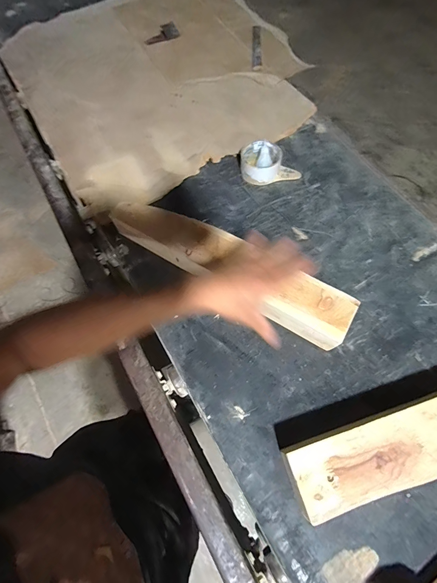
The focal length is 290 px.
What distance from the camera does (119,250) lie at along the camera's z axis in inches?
23.01

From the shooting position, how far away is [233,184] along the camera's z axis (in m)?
0.64

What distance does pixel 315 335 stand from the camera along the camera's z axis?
0.48m

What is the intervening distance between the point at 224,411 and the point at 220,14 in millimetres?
1080

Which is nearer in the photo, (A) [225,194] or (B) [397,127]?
(A) [225,194]

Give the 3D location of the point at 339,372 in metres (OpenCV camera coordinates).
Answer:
(0.200, 0.134, 0.485)

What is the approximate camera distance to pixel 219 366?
490mm

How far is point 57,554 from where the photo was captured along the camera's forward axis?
0.707 feet

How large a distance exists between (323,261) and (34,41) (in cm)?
98.1

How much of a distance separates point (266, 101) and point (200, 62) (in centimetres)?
22.8

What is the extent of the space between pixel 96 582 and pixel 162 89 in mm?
901

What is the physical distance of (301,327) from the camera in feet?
1.56

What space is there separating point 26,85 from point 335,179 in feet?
2.65

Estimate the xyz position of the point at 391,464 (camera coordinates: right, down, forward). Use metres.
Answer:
(0.223, 0.223, 0.379)

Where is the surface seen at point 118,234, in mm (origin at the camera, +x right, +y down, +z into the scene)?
(-203, -115, 594)

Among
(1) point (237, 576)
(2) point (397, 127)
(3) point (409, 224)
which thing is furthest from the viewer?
(2) point (397, 127)

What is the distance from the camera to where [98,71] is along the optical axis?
76.6 centimetres

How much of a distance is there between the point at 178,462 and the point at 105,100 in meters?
0.82

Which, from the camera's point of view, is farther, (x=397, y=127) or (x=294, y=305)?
(x=397, y=127)

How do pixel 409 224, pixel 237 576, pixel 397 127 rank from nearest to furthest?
pixel 237 576, pixel 409 224, pixel 397 127

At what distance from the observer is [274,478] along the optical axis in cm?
42.6

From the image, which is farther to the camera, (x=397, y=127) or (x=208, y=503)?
(x=397, y=127)

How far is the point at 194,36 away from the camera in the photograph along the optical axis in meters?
0.82
